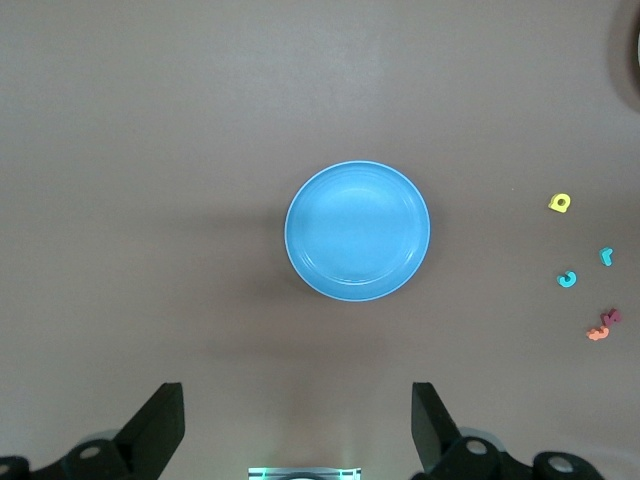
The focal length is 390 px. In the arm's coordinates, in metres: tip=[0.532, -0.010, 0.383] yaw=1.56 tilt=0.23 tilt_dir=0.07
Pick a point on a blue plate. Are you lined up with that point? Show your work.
Blue plate: pixel (356, 225)
Where the gripper would land: (309, 203)
Gap right in the image ≈ 0.064 m
Gap up in the image ≈ -0.033 m
Image right, in the arm's axes = (cos(yaw), sin(yaw)) = (cos(1.56), sin(1.56)) = (0.011, 1.000)
Image up, in the arm's axes = (-sin(yaw), cos(yaw)) = (-1.000, 0.011)
Move = gap right × image right + gap up × image up = 0.064 × (0.011, 1.000) + (-0.033) × (-1.000, 0.011) = (0.034, 0.064) m
Goal = tip + move = (0.532, -0.010) + (0.034, 0.064) = (0.566, 0.054) m
Length of the move = √(0.034² + 0.064²) = 0.072 m
Lined up (within 0.02 m)? 0.072 ≥ 0.02, so no
